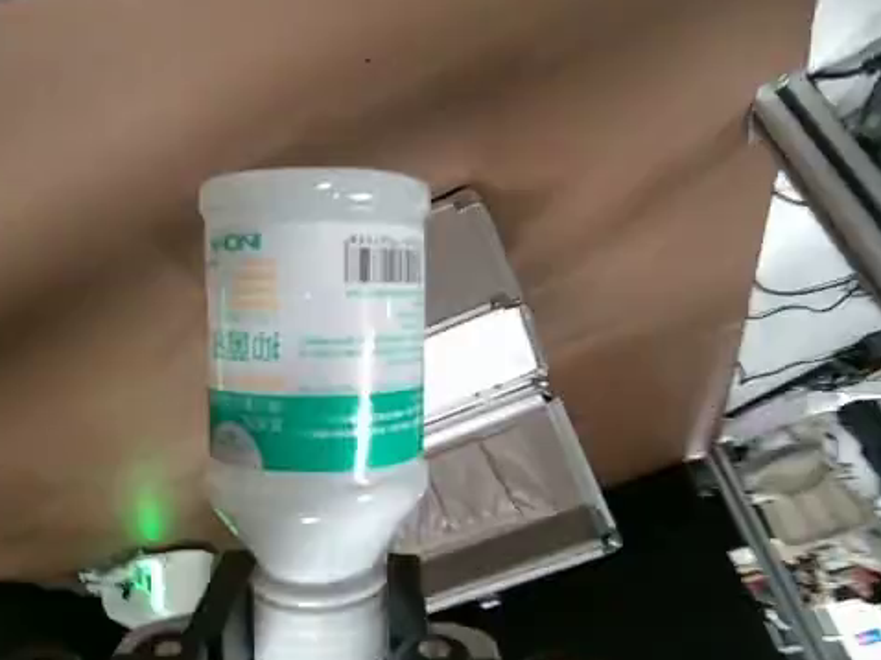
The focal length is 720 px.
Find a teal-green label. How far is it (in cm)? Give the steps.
Position in the image: (286, 434)
Opposite edges: (211, 430), (421, 430)
Size in the image = 421 - 211 = 210 px
True size ≈ 4.0 cm
Distance = focal length · true size / size in the image = 720 · 4.0 / 210 = 13.7 cm
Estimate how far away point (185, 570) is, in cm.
120.6
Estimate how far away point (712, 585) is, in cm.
152.9
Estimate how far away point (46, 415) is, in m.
0.73
